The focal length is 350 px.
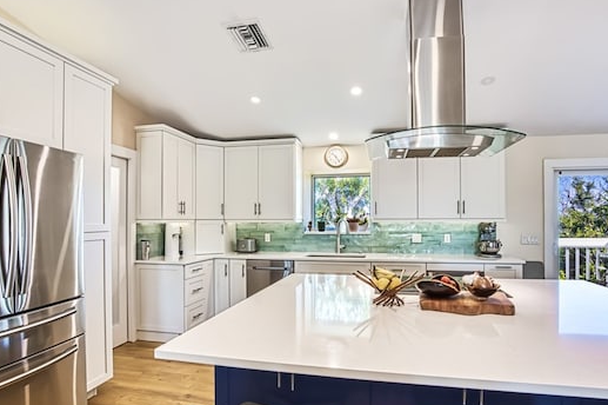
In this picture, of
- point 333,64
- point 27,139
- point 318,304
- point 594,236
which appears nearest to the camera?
point 318,304

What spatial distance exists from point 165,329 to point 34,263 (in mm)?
2236

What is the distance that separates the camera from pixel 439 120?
2.01 meters

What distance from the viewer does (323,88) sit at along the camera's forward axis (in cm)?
353

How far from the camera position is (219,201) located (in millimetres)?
4641

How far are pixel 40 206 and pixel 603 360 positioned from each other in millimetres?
2596

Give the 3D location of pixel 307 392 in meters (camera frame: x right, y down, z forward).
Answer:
(0.02, 0.76, 1.38)

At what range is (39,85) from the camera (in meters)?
2.28

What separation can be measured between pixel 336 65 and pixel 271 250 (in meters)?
2.61

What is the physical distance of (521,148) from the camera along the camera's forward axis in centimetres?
402

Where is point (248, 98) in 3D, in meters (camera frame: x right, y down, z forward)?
(-0.56, -1.08, 3.83)

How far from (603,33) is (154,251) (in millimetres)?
4741

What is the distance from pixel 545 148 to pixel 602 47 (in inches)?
58.6

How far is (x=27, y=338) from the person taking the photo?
6.24ft

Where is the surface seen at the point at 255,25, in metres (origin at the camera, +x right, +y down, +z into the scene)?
(-0.35, -1.33, 2.78)

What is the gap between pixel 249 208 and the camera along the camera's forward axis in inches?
180

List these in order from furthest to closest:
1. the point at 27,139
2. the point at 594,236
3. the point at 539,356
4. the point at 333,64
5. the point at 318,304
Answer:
the point at 594,236, the point at 333,64, the point at 27,139, the point at 318,304, the point at 539,356

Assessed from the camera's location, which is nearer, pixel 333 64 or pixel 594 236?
pixel 333 64

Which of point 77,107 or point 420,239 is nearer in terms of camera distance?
point 77,107

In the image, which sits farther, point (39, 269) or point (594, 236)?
point (594, 236)

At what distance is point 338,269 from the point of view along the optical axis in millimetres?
3961

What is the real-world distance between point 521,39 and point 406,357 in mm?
2721

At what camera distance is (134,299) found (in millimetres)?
4017
